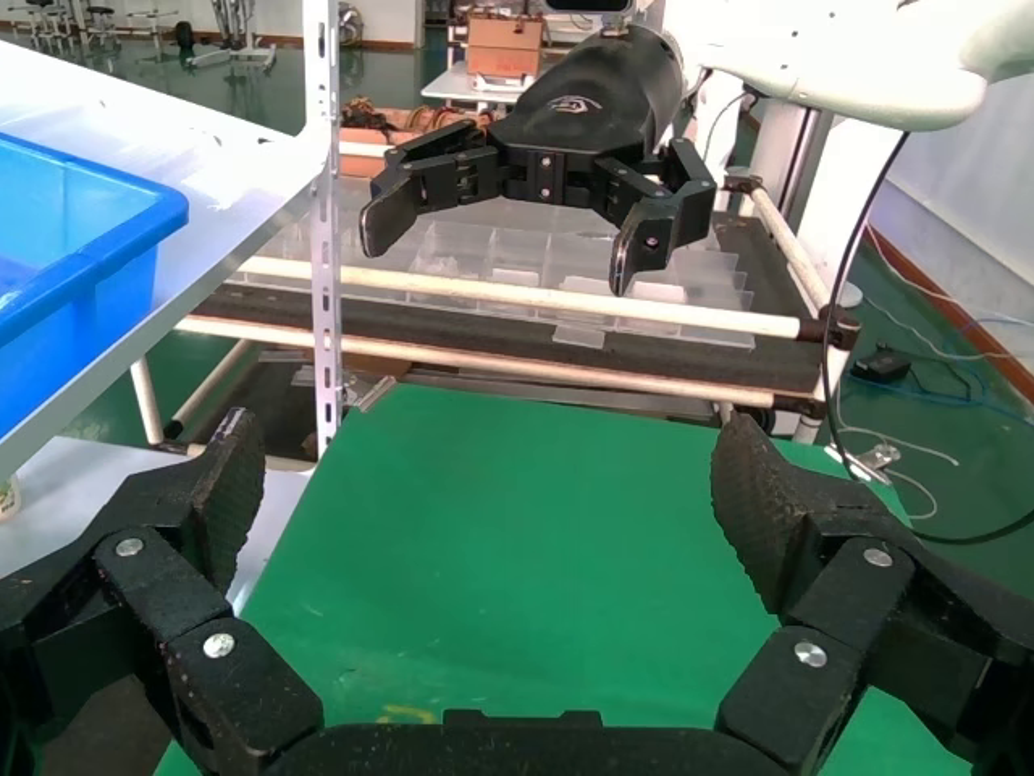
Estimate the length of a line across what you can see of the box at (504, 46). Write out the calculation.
True size ≈ 30.6 cm
Opposite edges: (467, 44), (540, 49)
Apparent size = sqrt((540 - 467)^2 + (49 - 44)^2) = 73 px
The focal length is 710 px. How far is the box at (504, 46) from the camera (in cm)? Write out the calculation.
Depth = focal length * true size / apparent size = 710 * 30.6 / 73 = 297.6 cm
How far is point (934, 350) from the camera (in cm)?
258.5
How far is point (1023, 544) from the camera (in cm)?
181.5
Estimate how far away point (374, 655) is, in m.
0.530
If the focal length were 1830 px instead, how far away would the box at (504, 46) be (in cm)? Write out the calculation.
Depth = focal length * true size / apparent size = 1830 * 30.6 / 73 = 767.1 cm
